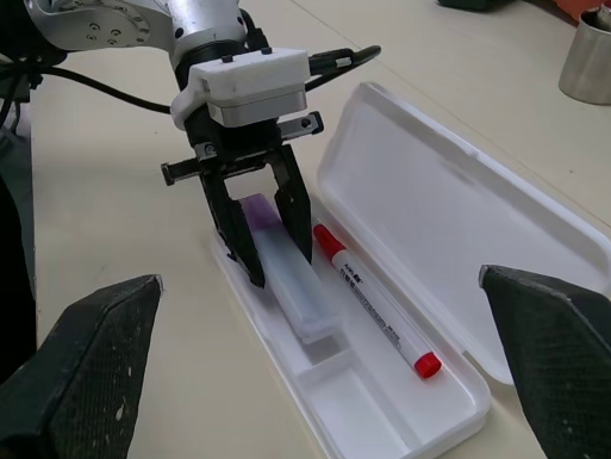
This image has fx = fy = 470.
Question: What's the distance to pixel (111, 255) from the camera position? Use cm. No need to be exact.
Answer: 32

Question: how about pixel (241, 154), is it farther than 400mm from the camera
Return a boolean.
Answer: false

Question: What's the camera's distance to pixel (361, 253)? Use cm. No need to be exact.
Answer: 31

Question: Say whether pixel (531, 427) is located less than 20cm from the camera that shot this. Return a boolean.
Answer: true

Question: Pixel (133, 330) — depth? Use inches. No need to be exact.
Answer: 3

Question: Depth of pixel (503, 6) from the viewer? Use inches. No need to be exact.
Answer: 26

